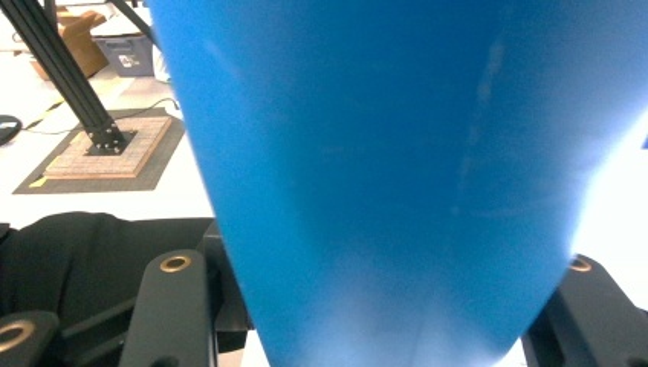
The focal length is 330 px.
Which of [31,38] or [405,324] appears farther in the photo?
[31,38]

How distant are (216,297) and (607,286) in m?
0.083

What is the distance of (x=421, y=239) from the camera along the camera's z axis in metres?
0.048

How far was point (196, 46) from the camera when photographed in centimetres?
3.6

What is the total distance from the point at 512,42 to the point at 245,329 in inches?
3.06

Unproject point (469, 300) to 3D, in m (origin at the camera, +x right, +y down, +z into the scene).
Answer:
(0.025, 0.020, 0.057)

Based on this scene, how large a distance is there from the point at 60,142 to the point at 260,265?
244.2 cm

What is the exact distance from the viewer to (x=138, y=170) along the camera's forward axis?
5.262ft

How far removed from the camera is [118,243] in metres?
0.344

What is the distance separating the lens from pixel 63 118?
7.142 ft

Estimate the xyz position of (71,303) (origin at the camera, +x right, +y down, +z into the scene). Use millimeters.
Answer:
(-227, 108, 297)

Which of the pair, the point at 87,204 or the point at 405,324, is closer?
the point at 405,324

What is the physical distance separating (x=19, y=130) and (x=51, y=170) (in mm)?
727

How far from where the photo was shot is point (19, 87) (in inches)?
105.00

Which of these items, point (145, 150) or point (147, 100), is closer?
point (145, 150)

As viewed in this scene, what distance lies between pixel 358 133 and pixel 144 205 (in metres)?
1.593

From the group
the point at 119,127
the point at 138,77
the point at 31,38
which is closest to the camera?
the point at 31,38

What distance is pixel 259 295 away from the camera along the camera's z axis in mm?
62

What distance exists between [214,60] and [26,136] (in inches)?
108.76

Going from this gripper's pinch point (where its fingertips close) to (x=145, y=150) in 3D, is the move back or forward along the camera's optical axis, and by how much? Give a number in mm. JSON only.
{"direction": "forward", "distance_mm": 1590}

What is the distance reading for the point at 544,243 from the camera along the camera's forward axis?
0.051 meters

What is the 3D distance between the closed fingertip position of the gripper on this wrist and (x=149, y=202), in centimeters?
153.4

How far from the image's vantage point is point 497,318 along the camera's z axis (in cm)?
6.3

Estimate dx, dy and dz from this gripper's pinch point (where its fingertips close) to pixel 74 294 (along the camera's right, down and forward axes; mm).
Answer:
(-237, 95, 189)

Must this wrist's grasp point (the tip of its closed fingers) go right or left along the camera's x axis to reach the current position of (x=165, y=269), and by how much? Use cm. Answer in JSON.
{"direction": "left", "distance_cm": 4.4}

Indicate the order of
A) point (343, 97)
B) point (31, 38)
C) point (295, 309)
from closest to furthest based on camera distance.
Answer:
point (343, 97) → point (295, 309) → point (31, 38)

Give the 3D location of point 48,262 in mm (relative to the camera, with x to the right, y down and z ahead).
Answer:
(-252, 72, 302)
